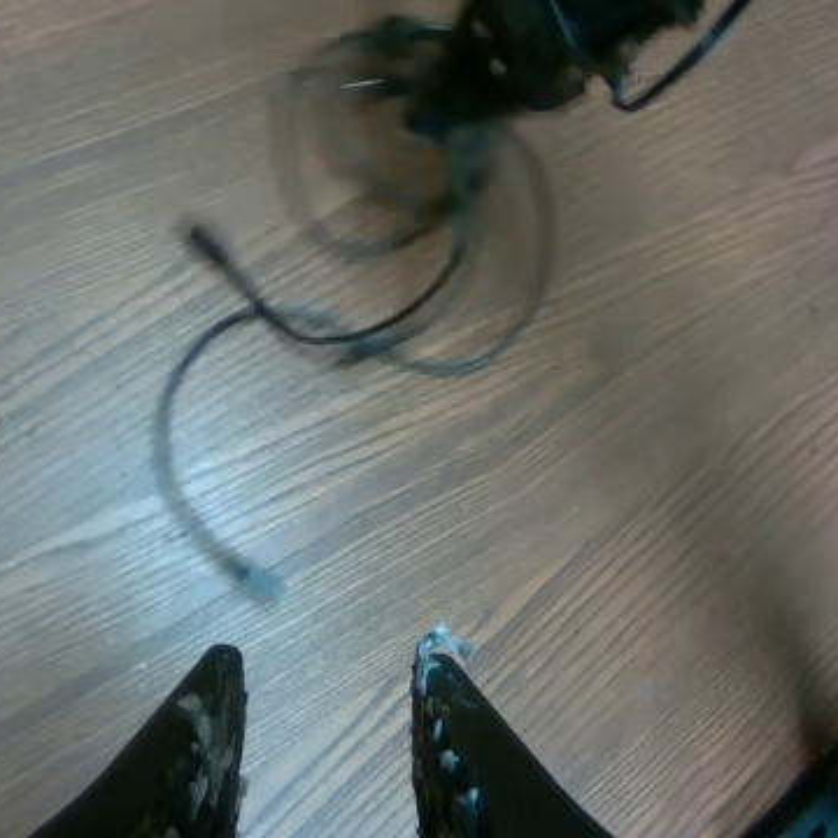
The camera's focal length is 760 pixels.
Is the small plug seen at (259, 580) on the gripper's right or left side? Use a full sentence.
Relative to the gripper, the small plug seen at (259, 580) is on the left.
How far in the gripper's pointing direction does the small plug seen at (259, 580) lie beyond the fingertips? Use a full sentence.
The forward offset of the small plug seen at (259, 580) from the gripper's fingertips along the gripper's axis is 0.279 metres.
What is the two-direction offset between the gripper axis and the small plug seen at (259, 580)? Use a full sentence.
Aligning the claw with the small plug seen at (259, 580) in gripper coordinates takes 0.047 metres left and 0.202 metres down.
